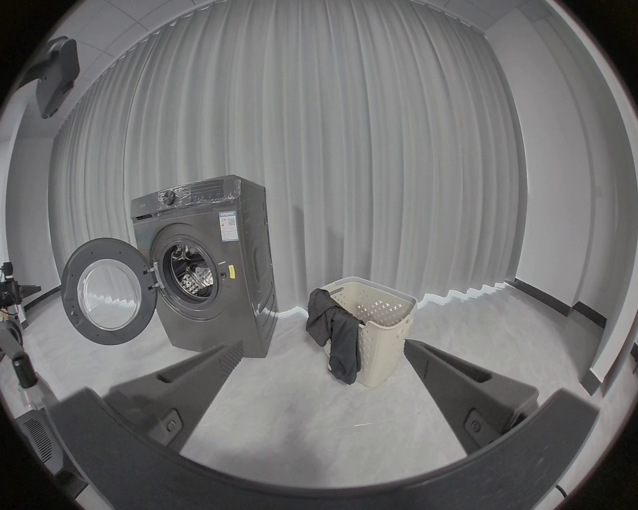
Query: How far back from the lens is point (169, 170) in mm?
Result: 899 millimeters
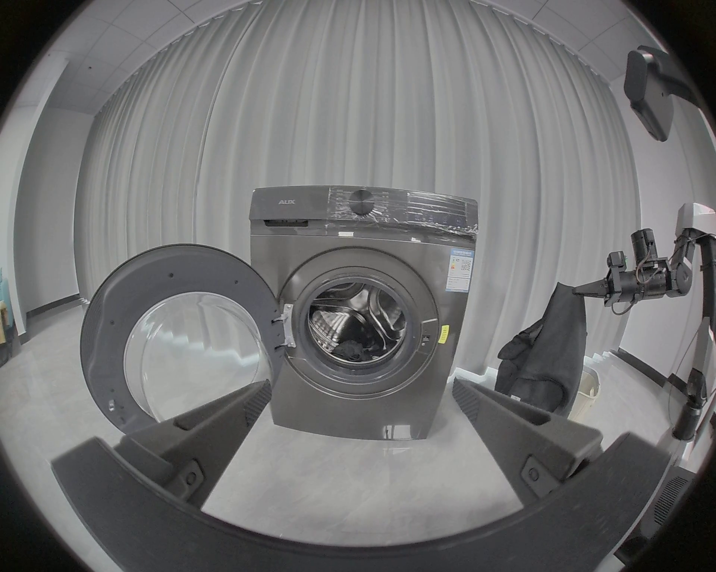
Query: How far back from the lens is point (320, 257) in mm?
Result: 479 millimeters
